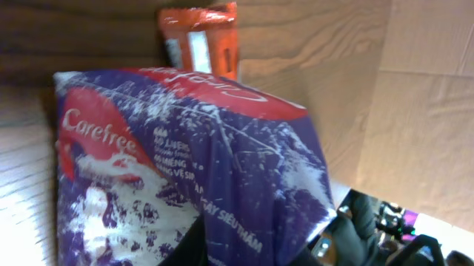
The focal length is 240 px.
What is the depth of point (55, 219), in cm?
12.3
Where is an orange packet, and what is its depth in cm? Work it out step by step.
Location: (198, 29)
Opposite edges: (166, 45), (238, 40)
Size in pixels = sqrt((238 - 166)^2 + (45 - 40)^2) = 72 px
Real size: about 4.6 cm
Distance from the camera = focal length * real size / size in pixels = 240 * 4.6 / 72 = 15.3 cm
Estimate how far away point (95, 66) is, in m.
0.12
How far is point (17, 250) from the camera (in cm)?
11.4
